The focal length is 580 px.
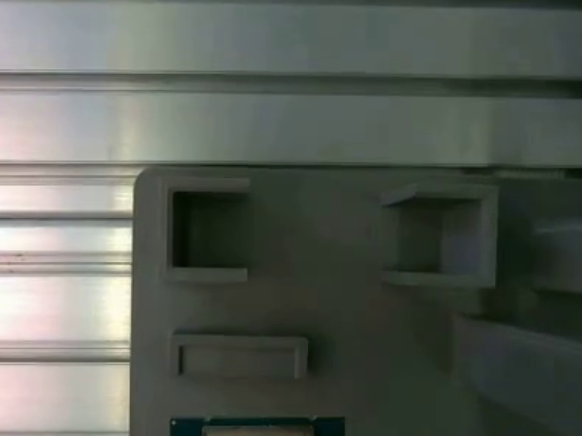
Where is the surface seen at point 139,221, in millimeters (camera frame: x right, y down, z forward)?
(-65, 2, 247)

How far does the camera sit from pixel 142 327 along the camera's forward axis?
24.3cm

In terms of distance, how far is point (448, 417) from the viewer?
0.857 ft

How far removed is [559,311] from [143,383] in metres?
0.187

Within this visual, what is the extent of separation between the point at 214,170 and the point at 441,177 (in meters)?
0.101

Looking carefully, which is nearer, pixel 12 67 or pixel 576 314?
pixel 12 67

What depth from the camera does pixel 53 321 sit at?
24.5 centimetres

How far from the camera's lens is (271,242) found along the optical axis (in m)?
0.254

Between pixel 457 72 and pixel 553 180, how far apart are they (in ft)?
0.210

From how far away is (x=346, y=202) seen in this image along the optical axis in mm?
259

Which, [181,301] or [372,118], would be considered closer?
[181,301]

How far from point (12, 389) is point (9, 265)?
0.181 ft

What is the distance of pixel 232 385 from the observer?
246mm

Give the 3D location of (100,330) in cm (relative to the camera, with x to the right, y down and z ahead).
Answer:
(-8.4, 5.0, 24.7)

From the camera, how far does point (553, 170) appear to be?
0.919 feet

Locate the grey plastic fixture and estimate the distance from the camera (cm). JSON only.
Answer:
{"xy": [372, 380], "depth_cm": 25.7}

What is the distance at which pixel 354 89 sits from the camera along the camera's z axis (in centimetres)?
27.0
